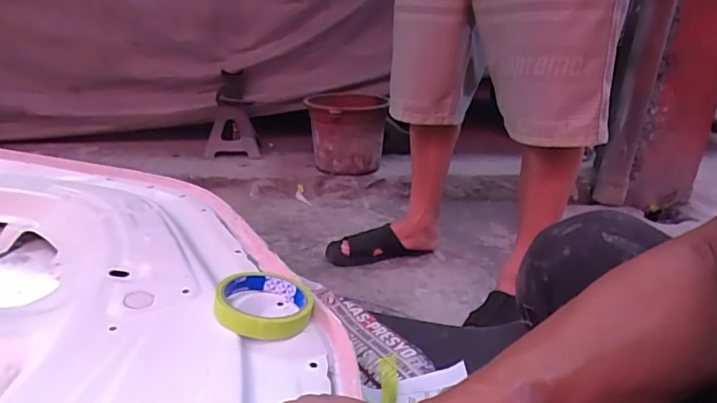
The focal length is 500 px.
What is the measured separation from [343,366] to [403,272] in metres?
0.713

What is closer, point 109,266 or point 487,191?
point 109,266

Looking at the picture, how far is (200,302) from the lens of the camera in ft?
1.602

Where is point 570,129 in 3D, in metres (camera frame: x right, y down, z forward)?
(0.314, -0.107, 0.737)

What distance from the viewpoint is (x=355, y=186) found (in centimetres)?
153.5

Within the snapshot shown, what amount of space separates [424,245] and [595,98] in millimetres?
566

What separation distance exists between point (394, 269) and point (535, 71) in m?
0.566

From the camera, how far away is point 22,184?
31.31 inches

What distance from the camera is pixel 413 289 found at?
3.521 ft

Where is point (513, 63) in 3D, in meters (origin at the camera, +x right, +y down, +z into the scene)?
(0.236, -0.210, 0.757)

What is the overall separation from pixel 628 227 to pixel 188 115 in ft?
5.323

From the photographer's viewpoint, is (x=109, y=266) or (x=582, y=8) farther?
(x=582, y=8)

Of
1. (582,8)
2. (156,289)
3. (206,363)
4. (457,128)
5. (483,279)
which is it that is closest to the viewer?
(206,363)

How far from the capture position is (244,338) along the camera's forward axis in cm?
44.7

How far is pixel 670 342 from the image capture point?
27.5cm

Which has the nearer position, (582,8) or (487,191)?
(582,8)

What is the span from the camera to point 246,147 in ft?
5.900

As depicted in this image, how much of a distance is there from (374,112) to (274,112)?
0.424m

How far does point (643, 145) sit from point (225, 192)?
4.339ft

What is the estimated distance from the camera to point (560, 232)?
0.408m

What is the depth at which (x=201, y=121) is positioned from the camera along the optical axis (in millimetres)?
1809

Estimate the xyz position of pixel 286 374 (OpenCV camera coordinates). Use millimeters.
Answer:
(-60, 145, 417)

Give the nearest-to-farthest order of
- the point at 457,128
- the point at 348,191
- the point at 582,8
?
the point at 582,8 < the point at 457,128 < the point at 348,191
